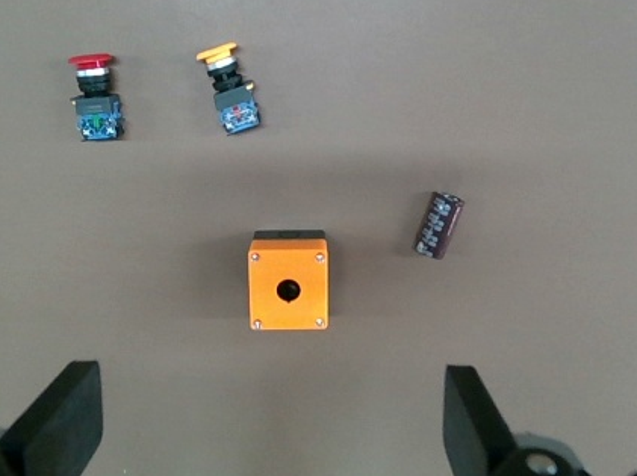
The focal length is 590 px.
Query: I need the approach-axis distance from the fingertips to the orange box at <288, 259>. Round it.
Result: 14 in more.
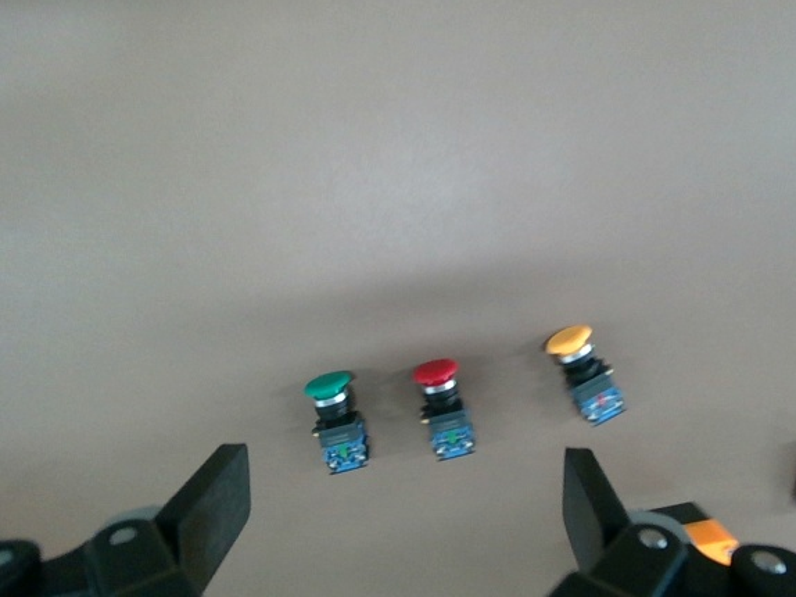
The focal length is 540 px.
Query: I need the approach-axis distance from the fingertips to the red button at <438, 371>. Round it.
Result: 11 in more.
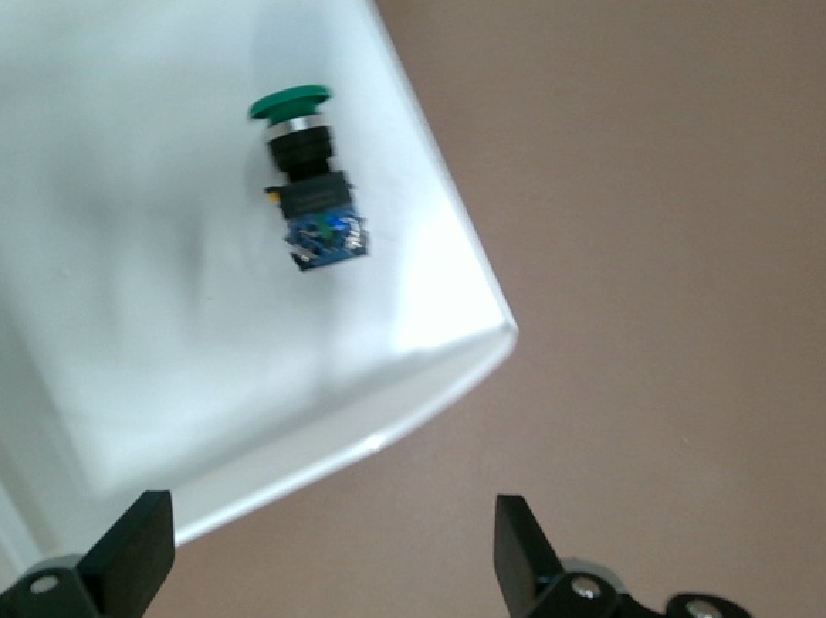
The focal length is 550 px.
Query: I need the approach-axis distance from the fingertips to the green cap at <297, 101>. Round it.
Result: 4 in more.
